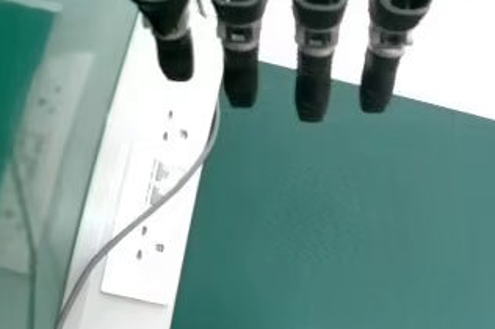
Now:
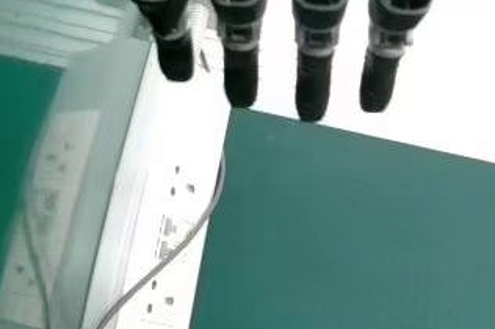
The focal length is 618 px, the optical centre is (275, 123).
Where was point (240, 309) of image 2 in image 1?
[231, 259]
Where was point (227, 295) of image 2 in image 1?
[219, 245]
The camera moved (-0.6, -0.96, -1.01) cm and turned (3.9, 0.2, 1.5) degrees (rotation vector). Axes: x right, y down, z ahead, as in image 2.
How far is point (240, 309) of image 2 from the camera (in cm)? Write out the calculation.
Match in image 1: (231, 259)
Lens distortion: too large to triangulate
Depth ≈ 56.8 cm
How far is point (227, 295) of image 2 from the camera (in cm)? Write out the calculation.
Match in image 1: (219, 245)
Lens distortion: small
With the camera's turn undone = (219, 245) rotated by (-3.9, -0.2, -1.5) degrees = (220, 291)
Disparity in x = 220 - 227 = -7 px, too small to triangulate
Depth ≈ 57.0 cm
